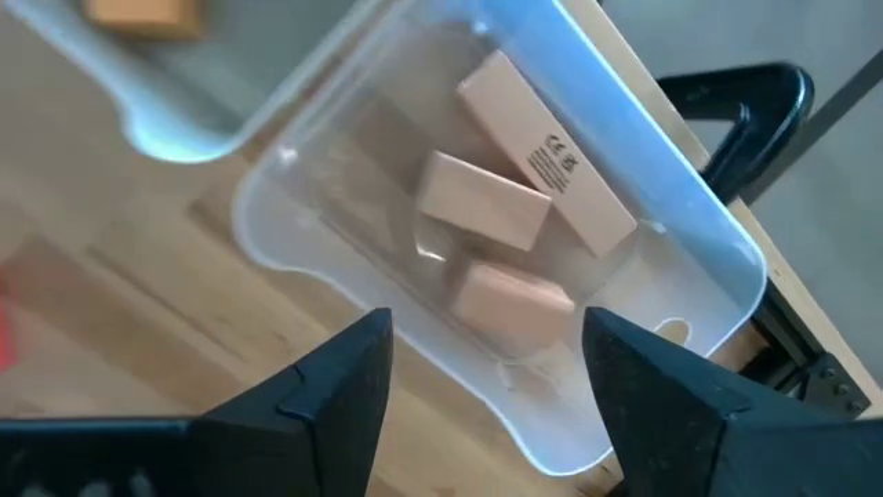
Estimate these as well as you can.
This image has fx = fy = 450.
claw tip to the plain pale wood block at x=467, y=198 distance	11 centimetres
